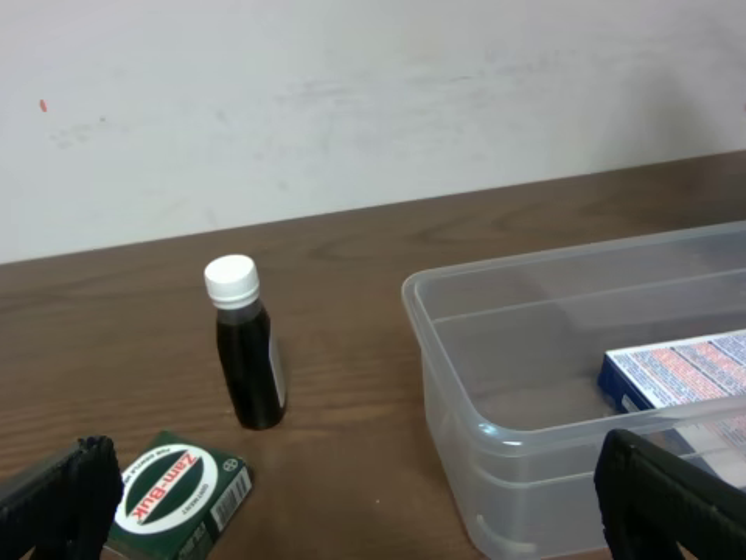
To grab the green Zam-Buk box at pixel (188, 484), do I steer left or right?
left

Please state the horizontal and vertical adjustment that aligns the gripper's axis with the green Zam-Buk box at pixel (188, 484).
8.6 centimetres to the left, 15.1 centimetres down

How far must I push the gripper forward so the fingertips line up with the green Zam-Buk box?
13.0 centimetres

